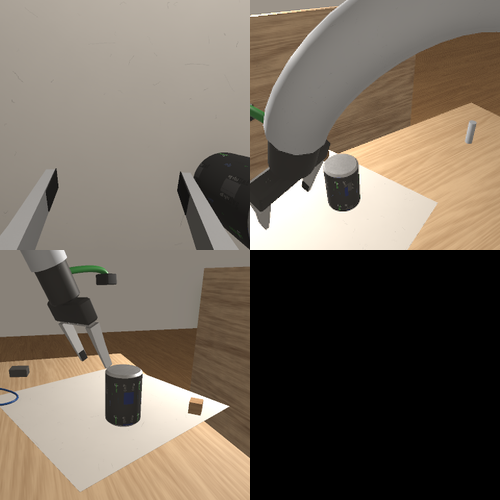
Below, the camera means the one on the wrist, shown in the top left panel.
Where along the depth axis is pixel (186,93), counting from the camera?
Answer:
The estimated depth of pixel (186,93) from the camera is 26.8cm.
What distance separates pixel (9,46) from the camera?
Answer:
Seen from the camera, pixel (9,46) lies at a depth of 25.0cm.
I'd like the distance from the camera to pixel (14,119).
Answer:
Along the camera's viewing axis, pixel (14,119) is 25.0cm out.
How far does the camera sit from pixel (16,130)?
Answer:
By my estimate, pixel (16,130) is 25.1cm from the camera.
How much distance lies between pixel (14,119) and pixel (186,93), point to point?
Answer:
The real-world distance between pixel (14,119) and pixel (186,93) is approximately 19.5cm.
